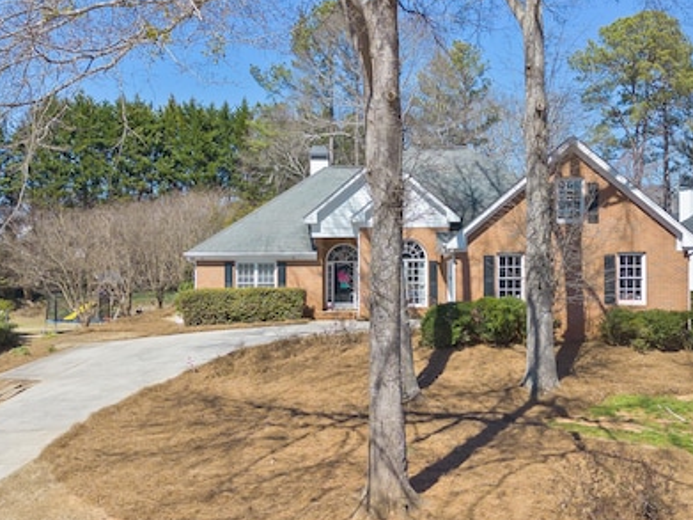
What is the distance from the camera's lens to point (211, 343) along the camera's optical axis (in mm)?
16032

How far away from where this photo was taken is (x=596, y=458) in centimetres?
677

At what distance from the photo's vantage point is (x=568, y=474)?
6.29 meters

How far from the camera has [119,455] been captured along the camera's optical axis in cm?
799

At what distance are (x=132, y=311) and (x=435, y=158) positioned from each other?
648 inches

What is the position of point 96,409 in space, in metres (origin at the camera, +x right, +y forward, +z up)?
(-3.98, 10.40, -2.39)

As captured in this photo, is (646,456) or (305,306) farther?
(305,306)

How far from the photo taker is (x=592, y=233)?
15.9 metres

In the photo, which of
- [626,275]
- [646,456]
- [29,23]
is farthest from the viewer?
[626,275]

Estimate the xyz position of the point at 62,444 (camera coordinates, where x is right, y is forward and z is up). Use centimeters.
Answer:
(-372, 860, -244)

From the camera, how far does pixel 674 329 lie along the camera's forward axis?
12.7m

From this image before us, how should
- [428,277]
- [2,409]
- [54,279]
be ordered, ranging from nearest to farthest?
[2,409]
[428,277]
[54,279]

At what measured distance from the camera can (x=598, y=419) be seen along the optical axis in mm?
8734

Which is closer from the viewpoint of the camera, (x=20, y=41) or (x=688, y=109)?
(x=20, y=41)

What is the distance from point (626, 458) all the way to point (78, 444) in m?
6.90

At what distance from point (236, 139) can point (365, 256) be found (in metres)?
29.1

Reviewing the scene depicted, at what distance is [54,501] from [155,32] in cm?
474

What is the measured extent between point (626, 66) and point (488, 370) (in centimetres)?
3169

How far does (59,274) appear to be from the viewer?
2755 centimetres

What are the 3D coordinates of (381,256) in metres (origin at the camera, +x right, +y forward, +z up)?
(0.35, 6.02, 0.03)

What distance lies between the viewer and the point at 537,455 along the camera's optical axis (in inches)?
275

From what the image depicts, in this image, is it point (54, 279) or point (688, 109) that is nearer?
point (54, 279)

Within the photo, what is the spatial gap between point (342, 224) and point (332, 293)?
2.81m
